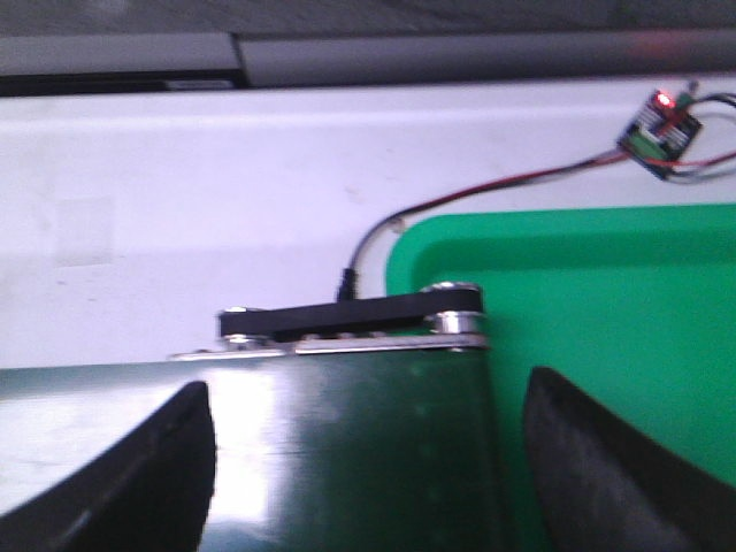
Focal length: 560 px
[INFO] the green tray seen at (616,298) lateral side relative to the gripper: Right
[INFO] the green tray offset from the jaw tips along pointing direction: 18.2 cm
